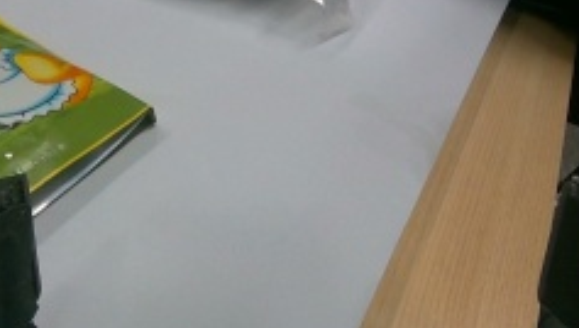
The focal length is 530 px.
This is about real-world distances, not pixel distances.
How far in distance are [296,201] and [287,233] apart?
0.017 meters

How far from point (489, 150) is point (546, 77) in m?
0.107

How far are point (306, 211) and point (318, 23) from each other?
0.523 ft

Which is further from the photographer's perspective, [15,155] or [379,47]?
[379,47]

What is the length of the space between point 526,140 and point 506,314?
0.415 ft

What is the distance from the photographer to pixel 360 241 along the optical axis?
192 mm

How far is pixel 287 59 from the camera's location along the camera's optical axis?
0.281m

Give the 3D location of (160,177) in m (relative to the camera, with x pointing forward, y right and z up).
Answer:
(0.197, -0.049, -0.005)

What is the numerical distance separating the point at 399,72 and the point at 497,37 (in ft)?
0.449

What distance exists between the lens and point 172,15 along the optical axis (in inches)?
11.78

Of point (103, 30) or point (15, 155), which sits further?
point (103, 30)

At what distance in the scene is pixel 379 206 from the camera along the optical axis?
8.17 inches

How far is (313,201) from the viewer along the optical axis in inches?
7.99

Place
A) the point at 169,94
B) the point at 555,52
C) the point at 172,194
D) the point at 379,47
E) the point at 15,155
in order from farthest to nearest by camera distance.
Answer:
1. the point at 555,52
2. the point at 379,47
3. the point at 169,94
4. the point at 172,194
5. the point at 15,155

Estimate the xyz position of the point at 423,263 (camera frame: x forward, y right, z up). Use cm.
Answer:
(21.7, 5.3, -4.0)

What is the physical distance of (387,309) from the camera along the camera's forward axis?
195mm

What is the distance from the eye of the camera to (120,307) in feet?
0.501

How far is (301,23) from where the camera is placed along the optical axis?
12.50 inches

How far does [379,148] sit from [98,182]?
0.393ft

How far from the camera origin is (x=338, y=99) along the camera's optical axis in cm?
26.1

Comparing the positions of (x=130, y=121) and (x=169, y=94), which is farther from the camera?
(x=169, y=94)

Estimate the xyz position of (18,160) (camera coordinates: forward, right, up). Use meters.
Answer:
(0.165, -0.089, 0.001)

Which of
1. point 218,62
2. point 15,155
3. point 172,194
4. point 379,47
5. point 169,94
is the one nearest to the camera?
point 15,155
